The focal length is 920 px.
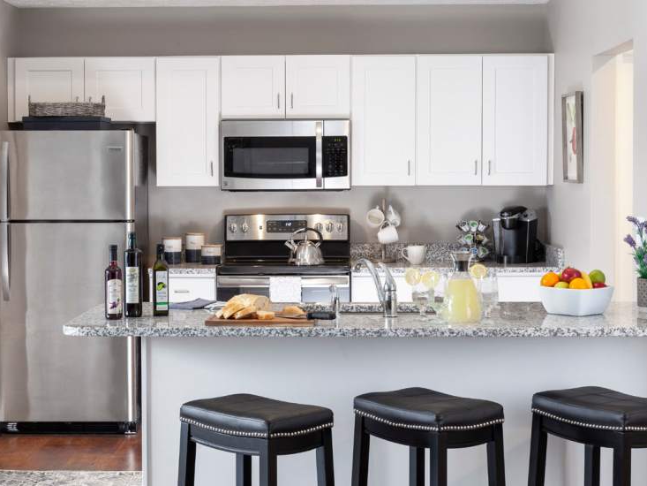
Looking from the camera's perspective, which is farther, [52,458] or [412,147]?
[412,147]

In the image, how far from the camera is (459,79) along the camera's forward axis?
547 cm

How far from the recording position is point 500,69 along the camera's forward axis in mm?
5490

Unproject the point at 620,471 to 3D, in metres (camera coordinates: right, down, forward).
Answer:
(0.85, 0.66, 2.68)

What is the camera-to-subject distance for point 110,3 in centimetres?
553

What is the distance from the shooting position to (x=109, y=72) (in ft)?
17.8

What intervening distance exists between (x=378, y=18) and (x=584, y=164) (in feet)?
5.45

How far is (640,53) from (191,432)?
8.26ft

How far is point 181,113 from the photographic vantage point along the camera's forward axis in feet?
17.8

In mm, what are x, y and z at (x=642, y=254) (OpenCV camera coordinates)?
(1149, 43, 3373)

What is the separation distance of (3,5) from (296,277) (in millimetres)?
2382

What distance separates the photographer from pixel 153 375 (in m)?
3.22

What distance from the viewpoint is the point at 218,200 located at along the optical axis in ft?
19.2

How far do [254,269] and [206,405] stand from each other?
8.41ft

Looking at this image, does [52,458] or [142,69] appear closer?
[52,458]

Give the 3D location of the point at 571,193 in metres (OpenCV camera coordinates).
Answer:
(1.39, -0.28, 5.23)

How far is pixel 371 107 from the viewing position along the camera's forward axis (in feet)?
17.9

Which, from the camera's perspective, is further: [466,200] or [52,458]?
[466,200]

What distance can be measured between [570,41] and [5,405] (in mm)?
3734

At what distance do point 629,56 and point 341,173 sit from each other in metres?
1.69

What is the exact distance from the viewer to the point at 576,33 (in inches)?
200
